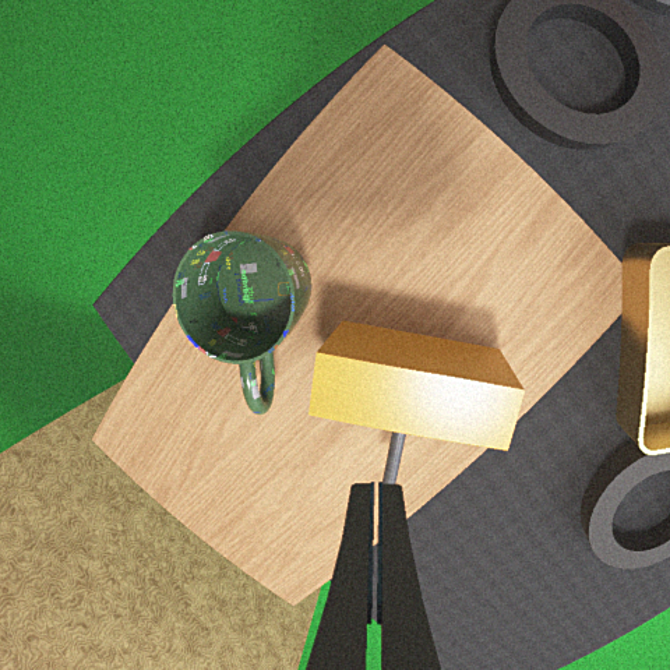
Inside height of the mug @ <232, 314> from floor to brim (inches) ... 2.0
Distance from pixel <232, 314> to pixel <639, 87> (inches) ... 12.0
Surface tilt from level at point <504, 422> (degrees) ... 0
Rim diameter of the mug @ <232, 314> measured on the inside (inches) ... 2.8
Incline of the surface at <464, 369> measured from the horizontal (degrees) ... 90
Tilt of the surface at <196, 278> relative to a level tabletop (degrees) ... 86
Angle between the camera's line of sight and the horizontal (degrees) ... 73
